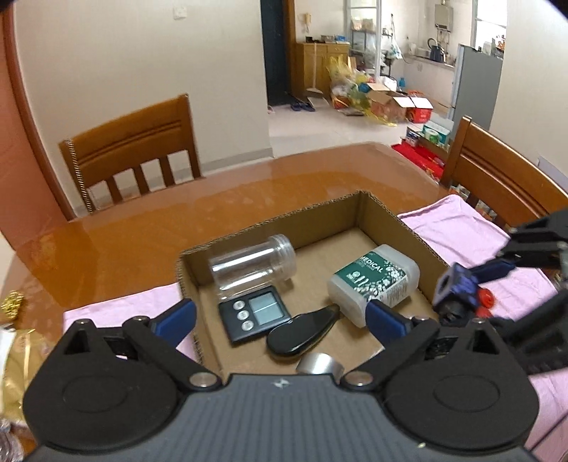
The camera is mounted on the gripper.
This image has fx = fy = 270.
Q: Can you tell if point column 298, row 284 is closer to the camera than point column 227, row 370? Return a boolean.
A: false
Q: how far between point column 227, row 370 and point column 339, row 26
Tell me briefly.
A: Approximately 438.0 cm.
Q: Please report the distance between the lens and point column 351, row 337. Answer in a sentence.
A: I'd say 25.1 cm.
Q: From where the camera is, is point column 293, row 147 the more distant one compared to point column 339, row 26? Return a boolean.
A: false
